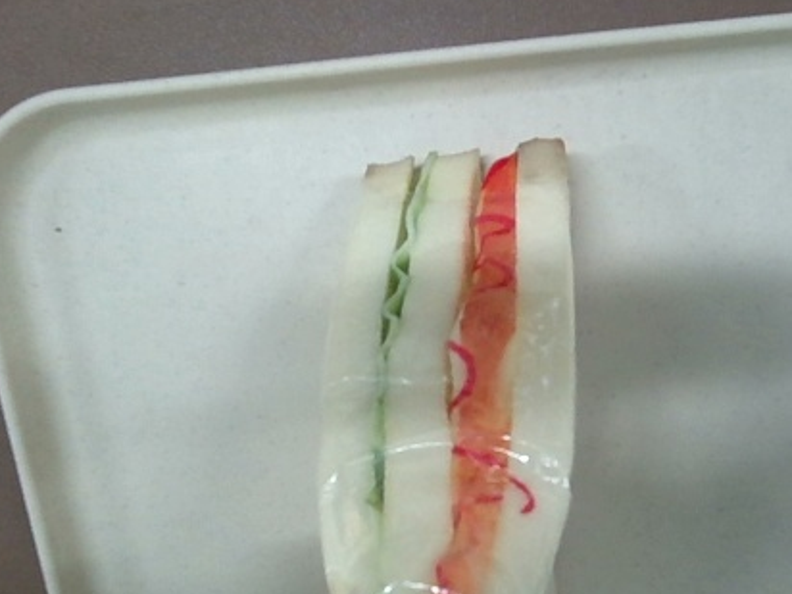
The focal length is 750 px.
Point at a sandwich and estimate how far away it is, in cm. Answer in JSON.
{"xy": [450, 456], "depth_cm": 13.7}
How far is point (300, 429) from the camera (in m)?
0.205
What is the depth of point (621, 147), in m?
0.187
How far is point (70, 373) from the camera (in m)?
0.203
